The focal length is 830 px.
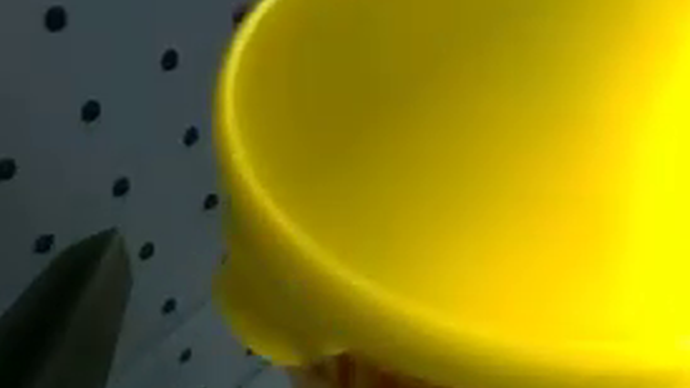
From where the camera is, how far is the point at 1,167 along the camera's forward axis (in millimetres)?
200

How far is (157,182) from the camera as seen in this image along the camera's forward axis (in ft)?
0.787

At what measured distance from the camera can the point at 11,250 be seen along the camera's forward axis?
0.697 feet

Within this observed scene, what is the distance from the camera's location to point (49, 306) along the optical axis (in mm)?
104

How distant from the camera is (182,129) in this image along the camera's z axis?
0.240 m

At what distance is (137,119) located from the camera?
0.738 feet

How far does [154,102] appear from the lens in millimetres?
228
